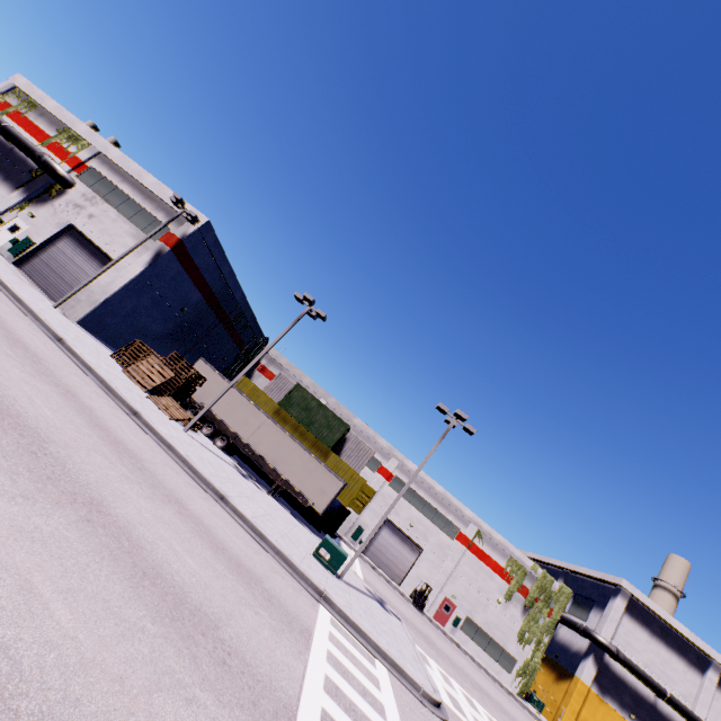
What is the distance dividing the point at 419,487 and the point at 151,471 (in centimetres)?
3491

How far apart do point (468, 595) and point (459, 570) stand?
2.37 meters

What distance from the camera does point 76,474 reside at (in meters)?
7.11

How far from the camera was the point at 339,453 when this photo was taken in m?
33.8

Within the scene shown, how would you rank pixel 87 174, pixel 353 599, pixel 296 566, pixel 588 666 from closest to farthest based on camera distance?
1. pixel 296 566
2. pixel 353 599
3. pixel 87 174
4. pixel 588 666

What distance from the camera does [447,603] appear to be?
3716cm

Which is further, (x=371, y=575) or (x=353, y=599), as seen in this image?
(x=371, y=575)

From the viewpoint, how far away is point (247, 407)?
91.7 feet

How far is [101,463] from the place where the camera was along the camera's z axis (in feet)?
27.8

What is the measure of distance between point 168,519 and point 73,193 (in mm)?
28961

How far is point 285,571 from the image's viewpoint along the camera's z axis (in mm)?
12328

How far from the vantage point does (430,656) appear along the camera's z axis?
19500 mm

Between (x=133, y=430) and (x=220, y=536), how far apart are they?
17.8 feet

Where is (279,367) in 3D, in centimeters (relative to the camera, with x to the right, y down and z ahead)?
(-1015, 92, 4544)

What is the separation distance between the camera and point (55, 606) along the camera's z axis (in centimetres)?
417

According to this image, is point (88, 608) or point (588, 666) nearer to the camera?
point (88, 608)

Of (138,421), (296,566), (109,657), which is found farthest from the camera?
(138,421)

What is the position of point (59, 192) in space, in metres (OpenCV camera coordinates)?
(-22.01, -12.30, 26.33)

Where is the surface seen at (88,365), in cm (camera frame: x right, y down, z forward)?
(-1145, 21, 1517)

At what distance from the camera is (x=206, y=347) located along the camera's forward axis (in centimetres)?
3619

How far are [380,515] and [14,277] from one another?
119 ft

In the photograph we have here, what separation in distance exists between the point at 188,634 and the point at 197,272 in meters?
27.5

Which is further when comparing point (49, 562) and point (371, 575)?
point (371, 575)
